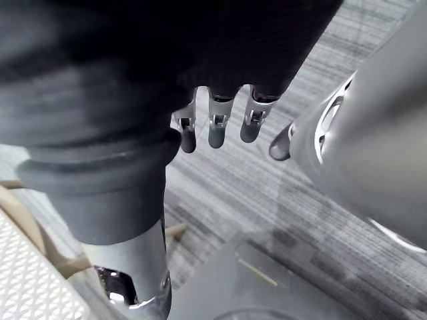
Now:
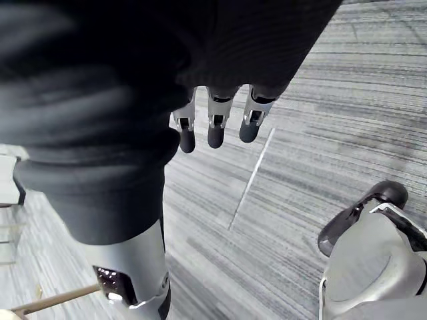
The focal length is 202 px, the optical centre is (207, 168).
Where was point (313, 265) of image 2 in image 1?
[261, 164]
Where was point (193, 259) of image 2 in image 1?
hidden
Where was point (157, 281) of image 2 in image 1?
on the gripper
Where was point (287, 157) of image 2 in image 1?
hidden
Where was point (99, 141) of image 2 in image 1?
on the gripper
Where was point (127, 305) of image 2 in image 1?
on the gripper
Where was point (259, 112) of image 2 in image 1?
on the gripper
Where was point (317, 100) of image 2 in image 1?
hidden
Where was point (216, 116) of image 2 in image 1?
on the gripper
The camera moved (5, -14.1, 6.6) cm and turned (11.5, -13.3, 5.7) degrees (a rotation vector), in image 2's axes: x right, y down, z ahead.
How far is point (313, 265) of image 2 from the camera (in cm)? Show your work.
Same point in image 1: (261, 164)
Lens distortion: small
With the camera's turn undone = (261, 164) rotated by (-11.5, 13.3, -5.7) degrees = (318, 198)
Shift in y = 198 - 265 = -67 px
Pixels from centre = 198 - 168 = 30 px
Depth = (focal length · move down - pixels from centre · move ahead) / shift = (202 · (-14.1) - 30 · 6.6) / (-67) = (-2848.2 - 198) / (-67) = -3046.2 / (-67) = 45.5 cm
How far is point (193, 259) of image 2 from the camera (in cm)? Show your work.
Same point in image 1: hidden, so can't triangulate
Estimated depth ≈ 64.8 cm
